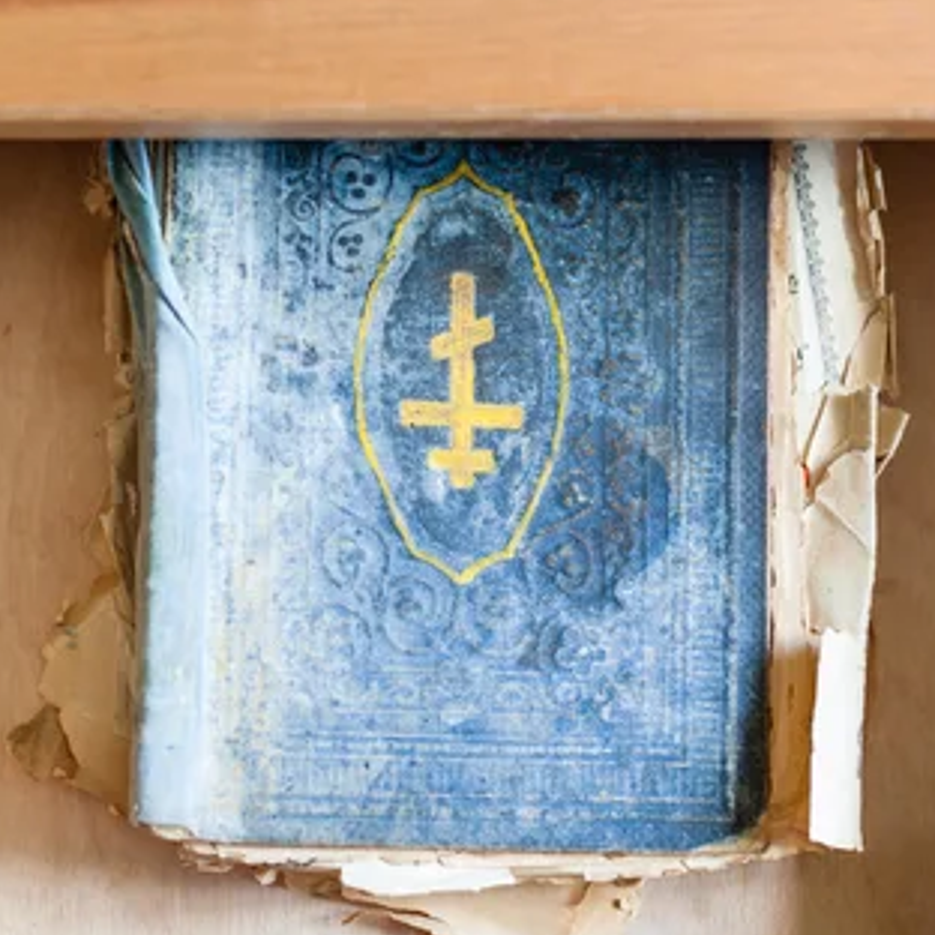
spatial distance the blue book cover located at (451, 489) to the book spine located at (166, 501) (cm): 6.9
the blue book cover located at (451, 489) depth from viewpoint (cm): 91.9
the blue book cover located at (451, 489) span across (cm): 14.9
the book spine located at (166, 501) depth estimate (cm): 90.6
